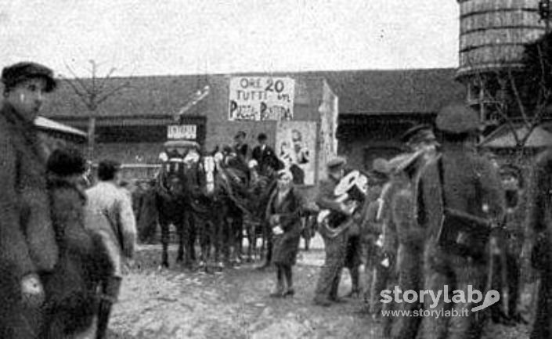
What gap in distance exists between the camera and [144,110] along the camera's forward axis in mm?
36875

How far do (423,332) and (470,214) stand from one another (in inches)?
46.3

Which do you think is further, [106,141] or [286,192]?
[106,141]

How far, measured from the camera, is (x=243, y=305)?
38.7 ft

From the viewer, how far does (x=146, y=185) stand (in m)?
18.5

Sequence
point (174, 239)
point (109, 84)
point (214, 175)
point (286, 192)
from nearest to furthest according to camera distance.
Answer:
1. point (286, 192)
2. point (214, 175)
3. point (174, 239)
4. point (109, 84)

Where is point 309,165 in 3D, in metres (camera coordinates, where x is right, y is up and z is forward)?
(1.06, 0.12, 25.70)

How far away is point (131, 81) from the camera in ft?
135

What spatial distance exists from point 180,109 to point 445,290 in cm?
3062

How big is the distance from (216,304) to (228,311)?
443 millimetres

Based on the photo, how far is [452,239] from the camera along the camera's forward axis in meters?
6.04

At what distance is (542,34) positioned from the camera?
1094 inches

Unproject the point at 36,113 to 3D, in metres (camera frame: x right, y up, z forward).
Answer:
(-1.47, 0.34, 5.00)

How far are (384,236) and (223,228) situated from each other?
302 inches

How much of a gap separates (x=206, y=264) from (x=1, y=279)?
10.6m

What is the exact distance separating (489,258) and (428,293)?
1.79 feet

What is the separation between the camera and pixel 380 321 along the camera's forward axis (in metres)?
10.1

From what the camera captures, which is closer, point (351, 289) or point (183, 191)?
point (351, 289)

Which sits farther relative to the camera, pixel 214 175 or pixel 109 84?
pixel 109 84

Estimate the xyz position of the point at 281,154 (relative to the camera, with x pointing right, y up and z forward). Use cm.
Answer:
(18, 48, 2647)

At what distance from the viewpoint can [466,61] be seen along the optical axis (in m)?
29.8

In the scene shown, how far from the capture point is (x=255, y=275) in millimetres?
14750

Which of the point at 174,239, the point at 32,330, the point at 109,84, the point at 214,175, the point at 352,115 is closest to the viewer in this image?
the point at 32,330
